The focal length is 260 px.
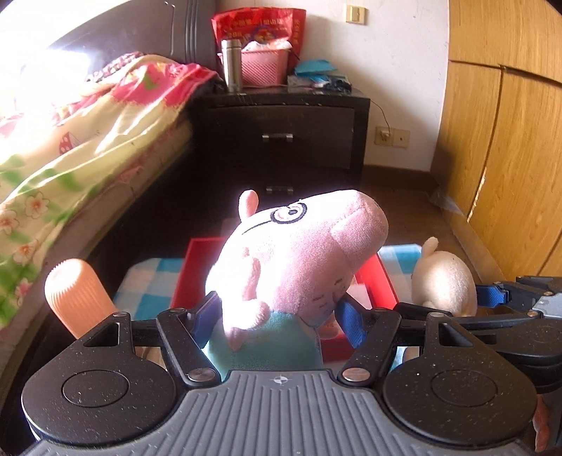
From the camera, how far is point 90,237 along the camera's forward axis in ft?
1.251

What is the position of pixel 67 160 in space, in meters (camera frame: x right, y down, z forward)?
(-0.430, -0.156, 0.383)

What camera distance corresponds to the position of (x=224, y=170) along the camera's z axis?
33.20 inches

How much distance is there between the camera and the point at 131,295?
1.270 ft

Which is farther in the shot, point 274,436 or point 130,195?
point 130,195

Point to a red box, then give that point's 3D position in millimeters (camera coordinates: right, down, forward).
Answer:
(381, 281), at (140, 60, 341)

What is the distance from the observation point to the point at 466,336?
7.0 centimetres

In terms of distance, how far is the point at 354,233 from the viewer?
4.79 inches

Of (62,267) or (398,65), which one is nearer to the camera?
(62,267)

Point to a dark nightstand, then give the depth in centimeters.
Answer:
(281, 133), 74.0 centimeters

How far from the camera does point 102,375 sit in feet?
0.168

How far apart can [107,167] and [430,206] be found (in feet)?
4.083

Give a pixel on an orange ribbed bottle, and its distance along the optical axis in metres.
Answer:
(74, 295), 0.164 metres

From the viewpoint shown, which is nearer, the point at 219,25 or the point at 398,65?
the point at 219,25

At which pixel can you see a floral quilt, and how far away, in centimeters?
[70, 133], 47.9 centimeters

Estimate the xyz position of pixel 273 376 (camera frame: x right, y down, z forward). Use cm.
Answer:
(-0.2, 3.6, 6.0)

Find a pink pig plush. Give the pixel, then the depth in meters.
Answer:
[299, 256], 0.118 meters

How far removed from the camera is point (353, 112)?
67.4 centimetres

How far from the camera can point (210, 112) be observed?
72.4 cm

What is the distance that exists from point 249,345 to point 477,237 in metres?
0.955

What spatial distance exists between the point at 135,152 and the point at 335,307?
53.0cm

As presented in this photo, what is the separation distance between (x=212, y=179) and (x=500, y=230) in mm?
974
